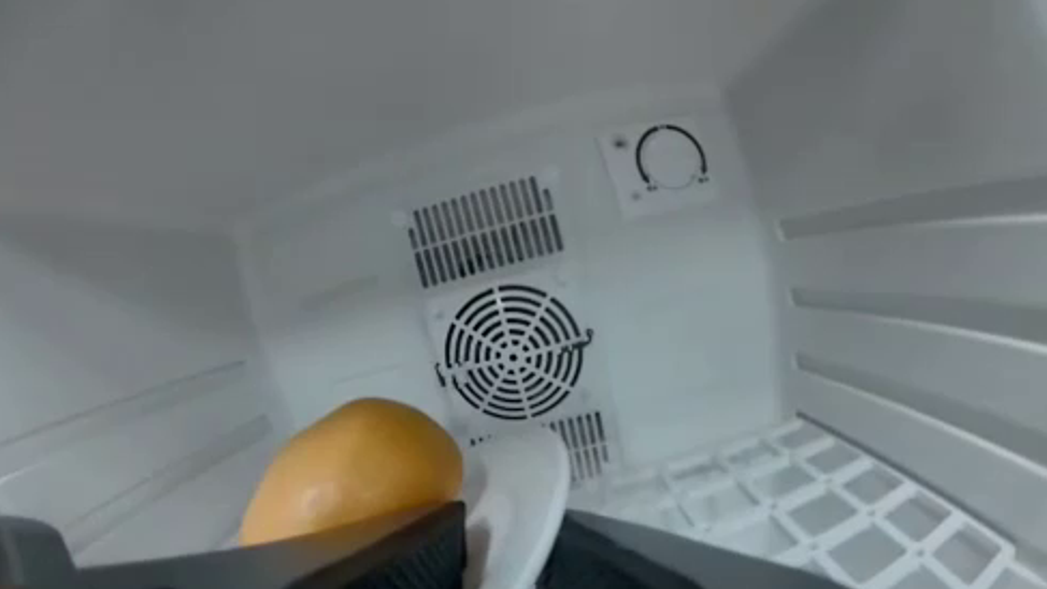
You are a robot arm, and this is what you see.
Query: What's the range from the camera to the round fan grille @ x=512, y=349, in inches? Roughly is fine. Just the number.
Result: 7
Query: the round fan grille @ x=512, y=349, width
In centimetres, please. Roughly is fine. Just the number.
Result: 8
